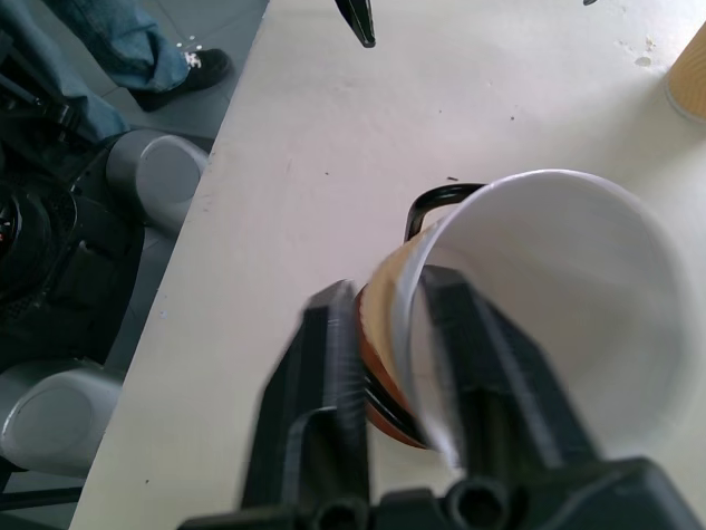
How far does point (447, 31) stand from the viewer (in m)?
0.30

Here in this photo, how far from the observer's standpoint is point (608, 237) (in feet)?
0.34

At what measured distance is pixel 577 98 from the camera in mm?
291

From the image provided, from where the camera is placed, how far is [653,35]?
311 mm

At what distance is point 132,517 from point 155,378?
0.07 metres

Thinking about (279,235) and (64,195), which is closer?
(279,235)

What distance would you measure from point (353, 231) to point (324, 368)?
0.620 feet

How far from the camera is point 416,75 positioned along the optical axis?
0.958 feet

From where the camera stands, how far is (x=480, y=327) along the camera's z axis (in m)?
0.07

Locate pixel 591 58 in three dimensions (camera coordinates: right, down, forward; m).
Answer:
(0.165, -0.143, 0.302)

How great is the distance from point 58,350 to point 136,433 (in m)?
0.23

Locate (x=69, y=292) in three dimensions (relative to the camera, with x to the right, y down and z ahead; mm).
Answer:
(-252, 25, 386)

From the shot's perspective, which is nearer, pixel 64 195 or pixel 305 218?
pixel 305 218

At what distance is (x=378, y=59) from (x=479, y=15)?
0.273 feet

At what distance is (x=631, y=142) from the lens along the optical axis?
11.08 inches

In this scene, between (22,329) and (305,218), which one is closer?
(305,218)

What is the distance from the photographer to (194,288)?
0.25 meters

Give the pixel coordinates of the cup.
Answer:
(554, 299)
